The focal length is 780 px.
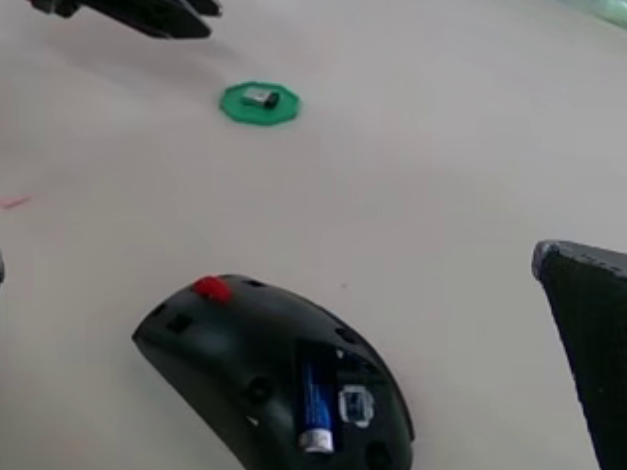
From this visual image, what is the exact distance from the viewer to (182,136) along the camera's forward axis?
0.42m

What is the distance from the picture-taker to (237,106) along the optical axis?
1.472ft

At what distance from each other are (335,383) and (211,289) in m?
0.06

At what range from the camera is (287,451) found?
0.800 ft

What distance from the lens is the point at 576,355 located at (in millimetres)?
100

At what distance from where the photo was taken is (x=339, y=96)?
479 millimetres

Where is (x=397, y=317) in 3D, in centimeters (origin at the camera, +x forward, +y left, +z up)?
(32.8, -3.3, -3.4)

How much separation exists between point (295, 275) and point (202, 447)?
0.326ft

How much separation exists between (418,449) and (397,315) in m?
0.07

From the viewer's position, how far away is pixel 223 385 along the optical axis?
25.5cm

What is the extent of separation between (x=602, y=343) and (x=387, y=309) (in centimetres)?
23.8

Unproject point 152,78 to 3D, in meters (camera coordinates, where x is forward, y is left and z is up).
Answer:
(0.472, 0.102, 0.098)

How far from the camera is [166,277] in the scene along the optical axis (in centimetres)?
33.0

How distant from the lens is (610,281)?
0.09 meters

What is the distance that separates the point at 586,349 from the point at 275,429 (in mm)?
162

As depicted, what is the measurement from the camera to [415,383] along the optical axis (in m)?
0.30

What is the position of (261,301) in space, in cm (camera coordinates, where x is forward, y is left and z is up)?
(28.4, 2.0, -2.4)
